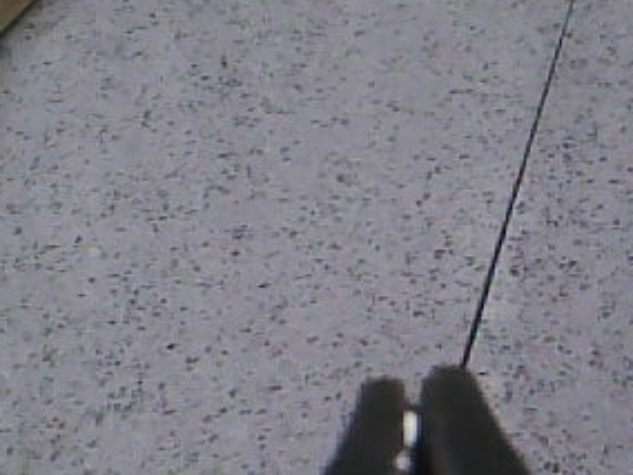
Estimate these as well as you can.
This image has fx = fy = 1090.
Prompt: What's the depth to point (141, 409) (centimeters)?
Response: 31.0 centimeters

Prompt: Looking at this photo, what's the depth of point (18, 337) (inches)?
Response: 13.0 inches

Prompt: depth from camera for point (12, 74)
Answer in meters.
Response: 0.413 meters

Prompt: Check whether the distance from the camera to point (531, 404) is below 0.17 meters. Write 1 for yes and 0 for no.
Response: 0

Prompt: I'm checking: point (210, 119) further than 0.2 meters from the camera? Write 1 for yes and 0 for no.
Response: 1

